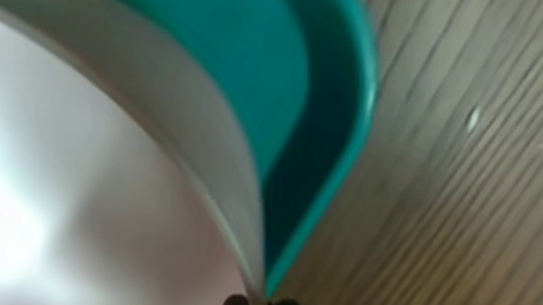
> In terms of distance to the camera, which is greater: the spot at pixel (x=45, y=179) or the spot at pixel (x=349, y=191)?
The spot at pixel (x=349, y=191)
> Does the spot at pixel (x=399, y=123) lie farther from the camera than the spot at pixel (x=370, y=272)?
No
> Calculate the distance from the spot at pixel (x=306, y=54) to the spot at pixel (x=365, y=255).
74 mm
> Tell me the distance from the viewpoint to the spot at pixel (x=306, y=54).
143 mm
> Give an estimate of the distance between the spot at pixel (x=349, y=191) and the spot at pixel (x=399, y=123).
26 mm
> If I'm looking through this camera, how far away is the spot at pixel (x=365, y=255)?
183 mm
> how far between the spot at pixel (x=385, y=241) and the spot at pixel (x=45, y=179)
104 mm
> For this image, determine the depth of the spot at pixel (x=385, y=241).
182 mm
